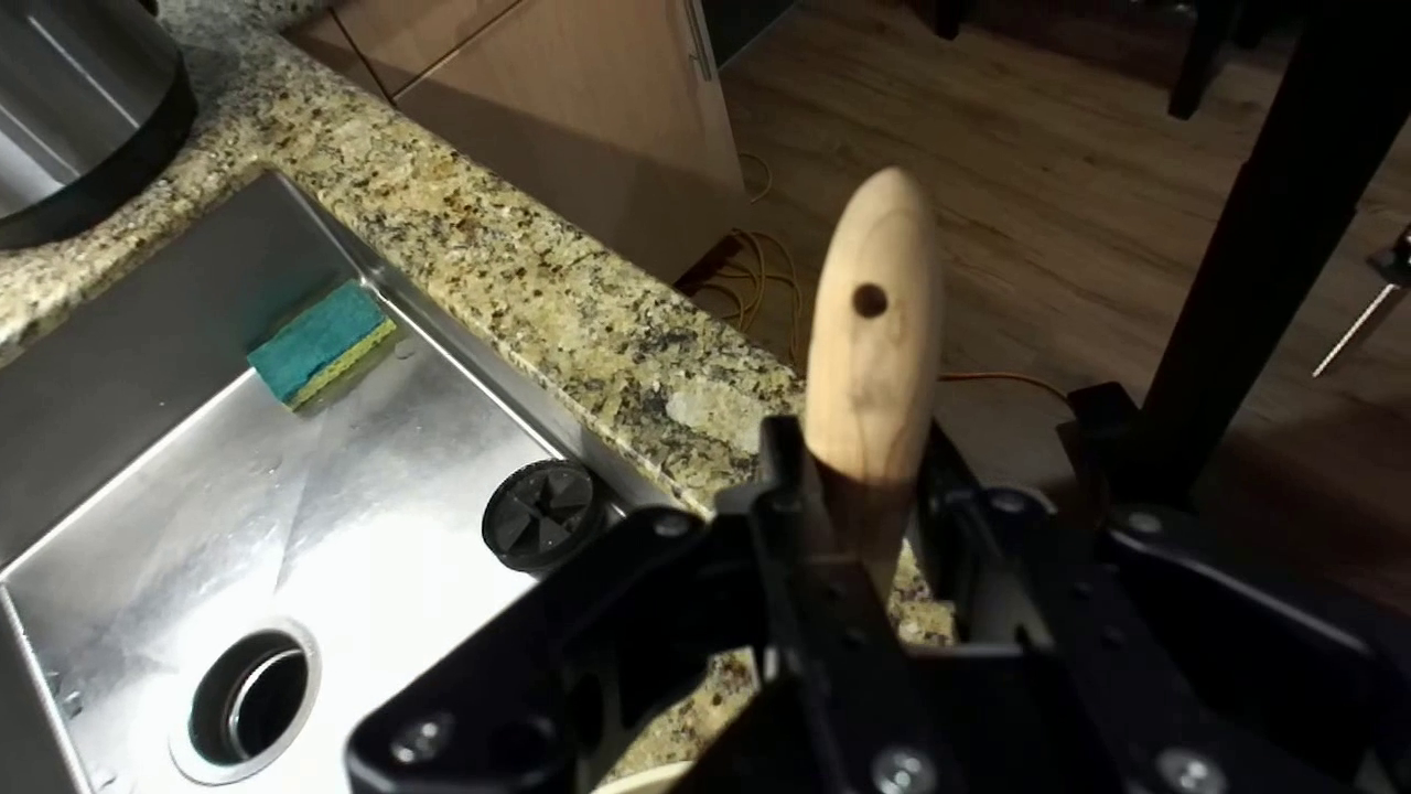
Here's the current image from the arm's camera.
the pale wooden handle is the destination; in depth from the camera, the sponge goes closer
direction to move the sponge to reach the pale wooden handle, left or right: right
